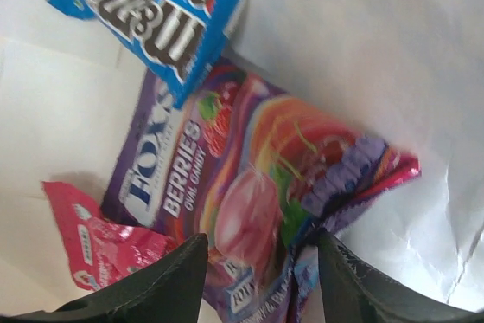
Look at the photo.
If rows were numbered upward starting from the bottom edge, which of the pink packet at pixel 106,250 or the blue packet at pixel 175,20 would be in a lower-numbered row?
the pink packet

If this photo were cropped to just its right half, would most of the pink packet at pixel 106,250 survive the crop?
no

